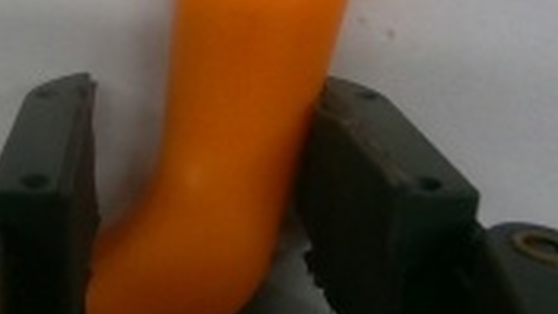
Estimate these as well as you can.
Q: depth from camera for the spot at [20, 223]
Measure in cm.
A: 6.6 centimeters
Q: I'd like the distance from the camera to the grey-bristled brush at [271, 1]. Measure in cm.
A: 9.4 centimeters
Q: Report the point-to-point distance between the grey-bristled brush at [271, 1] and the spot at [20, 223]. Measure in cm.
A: 4.7 centimeters
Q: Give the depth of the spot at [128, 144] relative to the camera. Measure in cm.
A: 10.7 centimeters
